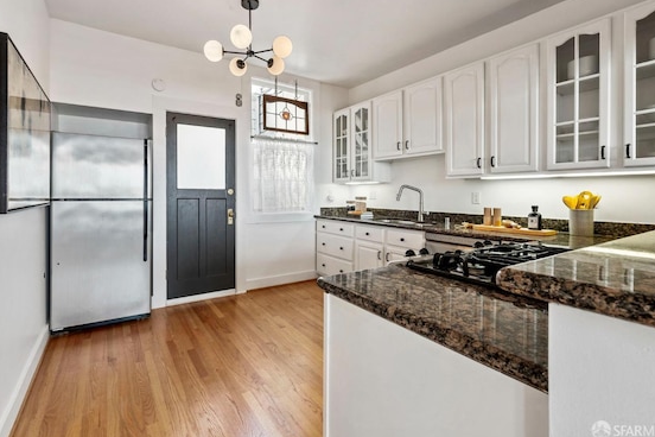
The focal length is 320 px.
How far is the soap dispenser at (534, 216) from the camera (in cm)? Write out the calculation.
Opposite edges: (534, 204), (534, 229)
Real size ≈ 20.1 cm
Size in the image = 229 − 204 = 25 px
Depth = focal length × real size / size in the image = 320 × 20.1 / 25 = 257.3 cm
